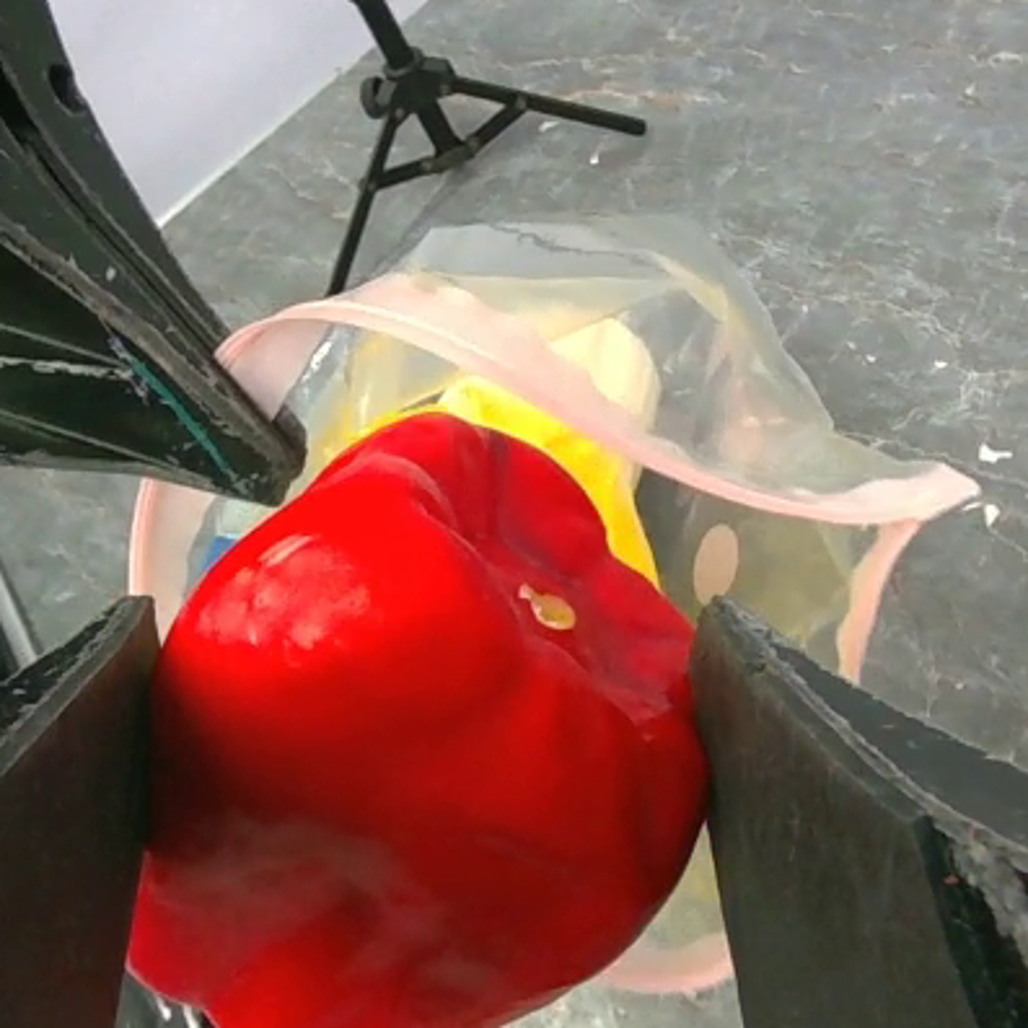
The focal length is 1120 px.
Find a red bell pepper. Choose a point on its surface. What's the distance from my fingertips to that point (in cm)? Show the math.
Where the fingertips would meet: at (430, 619), depth ≈ 15.0 cm
Red bell pepper: at (428, 762), depth ≈ 12.0 cm
Forward = object depth - fingertip depth = 12.0 - 15.0 = -3.0 cm
Right of the fingertips ≈ 0.0 cm
Down from the fingertips ≈ 1.2 cm
Distance = sqrt(forward^2 + right^2 + down^2) = sqrt((-3.0)^2 + 0.0^2 + 1.2^2) = 3.2 cm
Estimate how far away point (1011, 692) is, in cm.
35.8
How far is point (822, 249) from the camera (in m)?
0.487
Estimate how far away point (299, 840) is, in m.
0.124
